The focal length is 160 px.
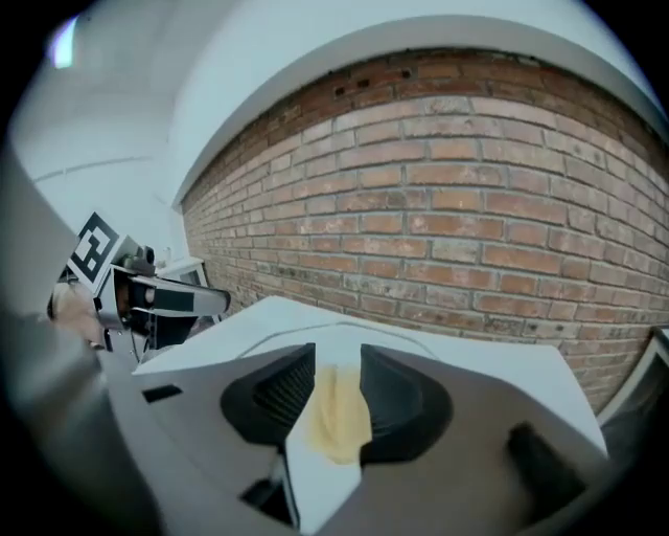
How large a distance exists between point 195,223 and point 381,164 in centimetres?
172.5

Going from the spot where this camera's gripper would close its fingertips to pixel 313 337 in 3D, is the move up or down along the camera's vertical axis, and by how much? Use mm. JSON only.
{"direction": "down", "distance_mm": 99}

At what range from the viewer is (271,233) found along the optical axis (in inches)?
24.88

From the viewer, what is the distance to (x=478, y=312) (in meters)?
0.323

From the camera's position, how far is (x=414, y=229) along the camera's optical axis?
1.187 ft

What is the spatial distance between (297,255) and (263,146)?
1.604 feet

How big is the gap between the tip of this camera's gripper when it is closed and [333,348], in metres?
0.215

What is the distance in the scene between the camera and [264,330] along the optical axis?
1.146 ft

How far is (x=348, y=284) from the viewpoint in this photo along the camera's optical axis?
50.1cm

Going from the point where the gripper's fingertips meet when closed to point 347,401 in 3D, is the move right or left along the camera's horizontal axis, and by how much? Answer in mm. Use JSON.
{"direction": "right", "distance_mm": 23}

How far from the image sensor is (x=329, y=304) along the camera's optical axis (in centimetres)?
56.5

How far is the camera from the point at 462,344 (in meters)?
0.251

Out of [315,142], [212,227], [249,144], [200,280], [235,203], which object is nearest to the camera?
[315,142]

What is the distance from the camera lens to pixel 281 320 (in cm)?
38.4

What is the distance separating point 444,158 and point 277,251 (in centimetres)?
64.2

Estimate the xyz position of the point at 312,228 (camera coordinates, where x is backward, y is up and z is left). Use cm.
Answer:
(-51.6, 12.8, 8.3)

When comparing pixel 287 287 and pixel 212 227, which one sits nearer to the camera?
pixel 287 287

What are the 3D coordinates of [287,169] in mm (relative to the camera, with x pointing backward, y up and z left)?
(-502, 352, 175)

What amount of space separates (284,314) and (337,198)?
1.188 feet

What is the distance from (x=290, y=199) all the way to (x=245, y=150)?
0.420m

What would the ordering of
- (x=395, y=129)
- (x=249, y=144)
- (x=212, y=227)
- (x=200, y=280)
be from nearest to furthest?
(x=395, y=129), (x=249, y=144), (x=212, y=227), (x=200, y=280)

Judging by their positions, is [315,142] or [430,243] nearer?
[430,243]

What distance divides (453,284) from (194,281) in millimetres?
2498

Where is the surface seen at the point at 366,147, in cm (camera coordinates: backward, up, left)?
(-35.7, 31.8, -7.8)

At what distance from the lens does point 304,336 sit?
1.074 ft

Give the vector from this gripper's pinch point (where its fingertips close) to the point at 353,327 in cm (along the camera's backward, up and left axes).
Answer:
(-24.3, -8.5, -4.6)

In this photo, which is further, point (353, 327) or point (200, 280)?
point (200, 280)
